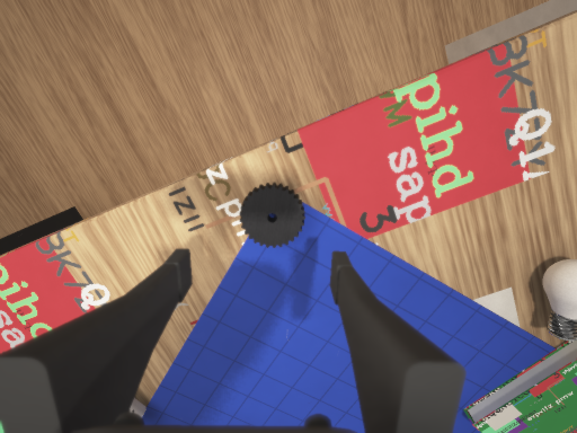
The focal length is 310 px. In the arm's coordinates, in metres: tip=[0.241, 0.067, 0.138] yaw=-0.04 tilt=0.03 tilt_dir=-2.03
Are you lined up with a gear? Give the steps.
Gear: pixel (272, 226)
Going straight down, the gripper lands at: (268, 230)
Offset right in the picture ~ 0.002 m
Offset up in the picture ~ 0.004 m
Picture right, in the arm's axes = (cos(yaw), sin(yaw)) = (cos(-0.04), sin(-0.04)) = (0.999, -0.040)
Picture up, in the arm's axes = (-sin(yaw), cos(yaw)) = (0.040, 0.999)
Move = offset right * picture right + offset up * picture up = 0.002 * (0.999, -0.040) + 0.004 * (0.040, 0.999) = (0.002, 0.004) m
Goal = tip + move = (0.241, 0.067) + (0.002, 0.004) = (0.243, 0.071) m
Length of the move = sqrt(0.002**2 + 0.004**2) = 0.004 m
Lined up (within 0.02 m)? 0.004 < 0.02, so yes
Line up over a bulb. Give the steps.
Bulb: pixel (562, 299)
Going straight down, the gripper lands at: (268, 230)
Offset right in the picture ~ 0.185 m
Offset up in the picture ~ -0.036 m
Picture right, in the arm's axes = (cos(yaw), sin(yaw)) = (cos(-0.04), sin(-0.04)) = (0.999, -0.040)
Picture up, in the arm's axes = (-sin(yaw), cos(yaw)) = (0.040, 0.999)
Move = offset right * picture right + offset up * picture up = 0.185 * (0.999, -0.040) + (-0.036) * (0.040, 0.999) = (0.183, -0.043) m
Goal = tip + move = (0.241, 0.067) + (0.183, -0.043) = (0.424, 0.024) m
Length of the move = sqrt(0.183**2 + (-0.043)**2) = 0.188 m
Lined up before moving (within 0.02 m)? 0.188 >= 0.02, so no
